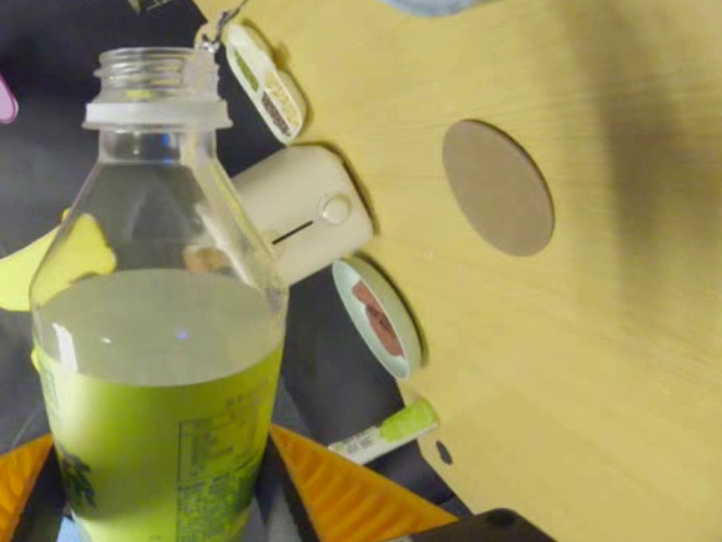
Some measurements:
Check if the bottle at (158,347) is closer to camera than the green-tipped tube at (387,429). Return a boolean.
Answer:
true
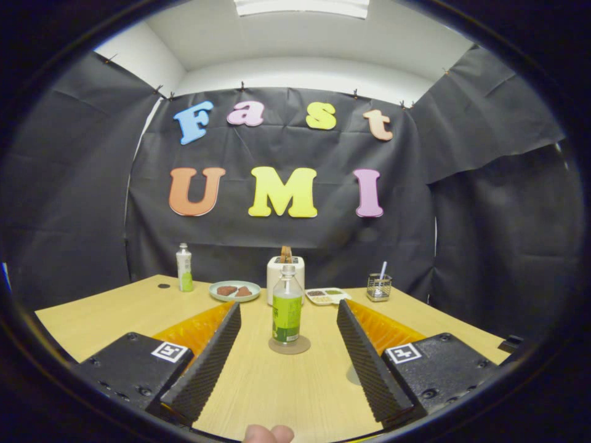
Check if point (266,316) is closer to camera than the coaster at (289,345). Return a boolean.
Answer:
false
